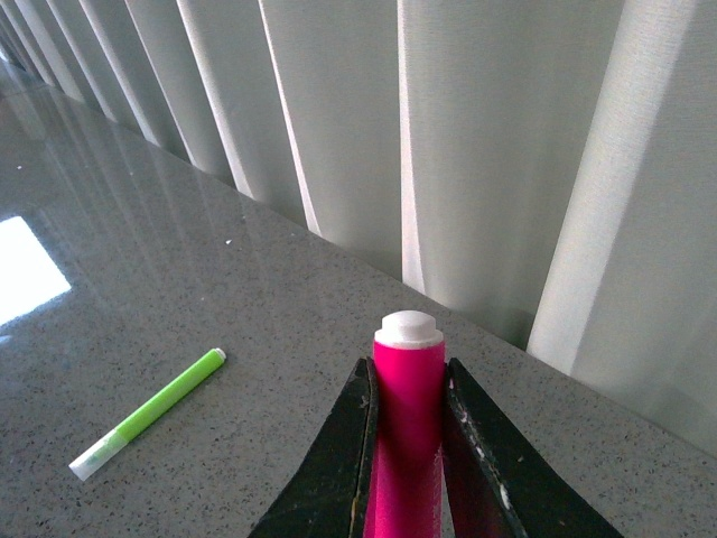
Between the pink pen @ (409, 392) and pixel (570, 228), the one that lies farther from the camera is pixel (570, 228).
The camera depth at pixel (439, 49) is 281 millimetres.
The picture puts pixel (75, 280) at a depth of 531 millimetres.
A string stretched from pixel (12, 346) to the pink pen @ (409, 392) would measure 519 millimetres.
